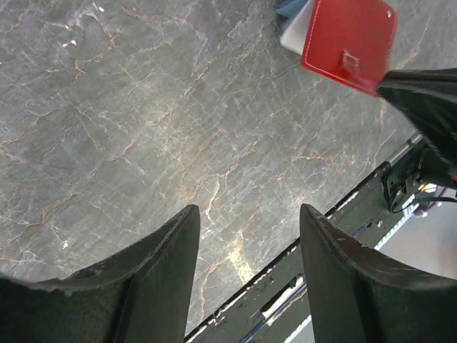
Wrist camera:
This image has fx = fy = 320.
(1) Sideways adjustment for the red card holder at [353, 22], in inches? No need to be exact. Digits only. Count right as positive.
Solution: 4
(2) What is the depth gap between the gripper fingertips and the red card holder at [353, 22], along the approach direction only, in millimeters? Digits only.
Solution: 191
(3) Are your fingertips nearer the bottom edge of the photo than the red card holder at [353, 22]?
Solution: yes
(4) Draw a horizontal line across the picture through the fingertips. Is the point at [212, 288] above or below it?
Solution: below
